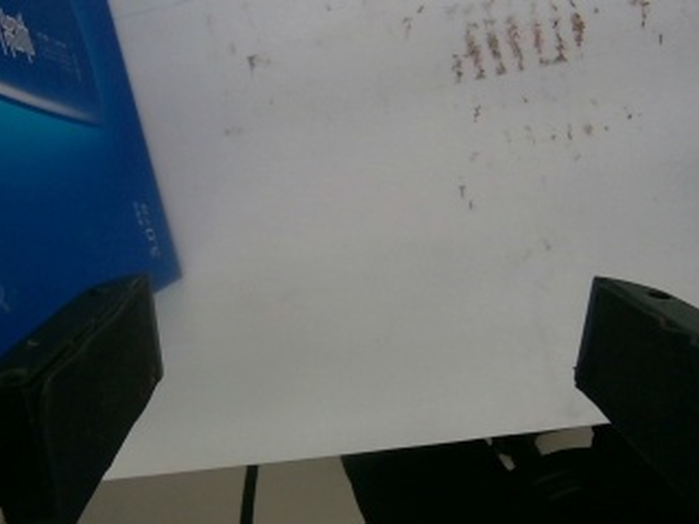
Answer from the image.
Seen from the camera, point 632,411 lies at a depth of 8.6 cm.
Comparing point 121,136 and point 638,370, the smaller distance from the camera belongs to point 638,370.
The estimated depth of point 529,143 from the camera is 27.7 cm.
